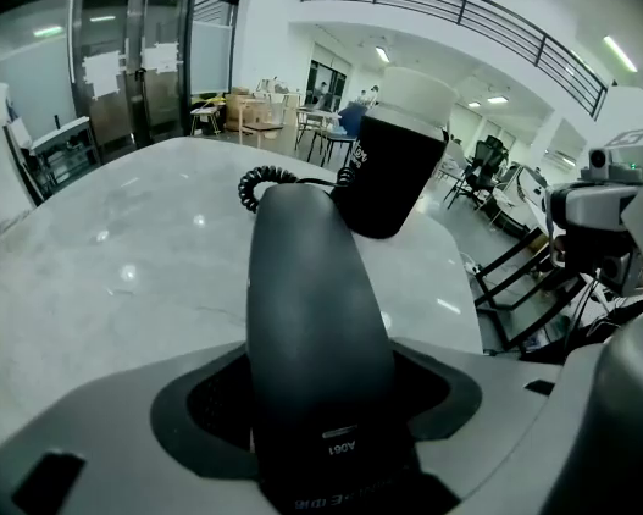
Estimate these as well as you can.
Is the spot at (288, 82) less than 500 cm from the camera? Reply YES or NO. YES
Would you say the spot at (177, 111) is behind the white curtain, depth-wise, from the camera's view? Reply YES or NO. No white curtain in view, so I can't say.
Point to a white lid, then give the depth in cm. (416, 94), 11.6 cm
